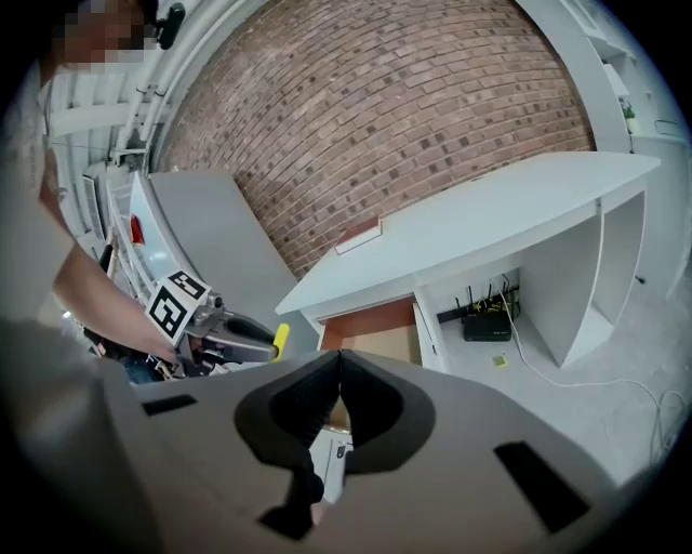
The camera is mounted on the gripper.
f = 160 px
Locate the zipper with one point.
I can't spot any zipper.
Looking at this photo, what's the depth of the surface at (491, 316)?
The camera is 71.2 centimetres from the surface at (491, 316).
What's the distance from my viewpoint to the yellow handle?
Roughly 22.7 centimetres from the viewpoint.
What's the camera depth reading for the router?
I'd estimate 71.5 centimetres.
